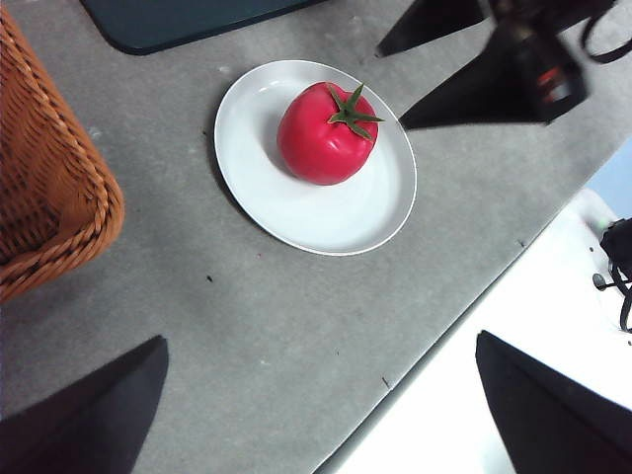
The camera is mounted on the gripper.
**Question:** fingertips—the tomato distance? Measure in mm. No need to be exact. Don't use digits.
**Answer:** Two hundred forty-two millimetres

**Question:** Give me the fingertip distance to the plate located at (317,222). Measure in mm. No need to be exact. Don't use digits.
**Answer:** Two hundred sixty millimetres

